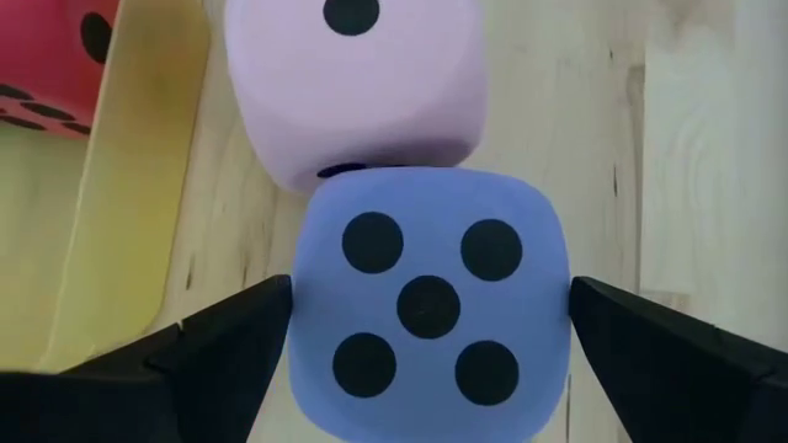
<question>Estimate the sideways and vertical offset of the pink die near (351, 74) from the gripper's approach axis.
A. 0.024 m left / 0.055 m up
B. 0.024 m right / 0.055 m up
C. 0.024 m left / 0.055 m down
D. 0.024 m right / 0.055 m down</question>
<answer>A</answer>
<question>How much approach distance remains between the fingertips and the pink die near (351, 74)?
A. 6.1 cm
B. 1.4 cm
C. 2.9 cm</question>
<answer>C</answer>
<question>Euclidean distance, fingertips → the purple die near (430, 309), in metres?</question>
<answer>0.005 m</answer>
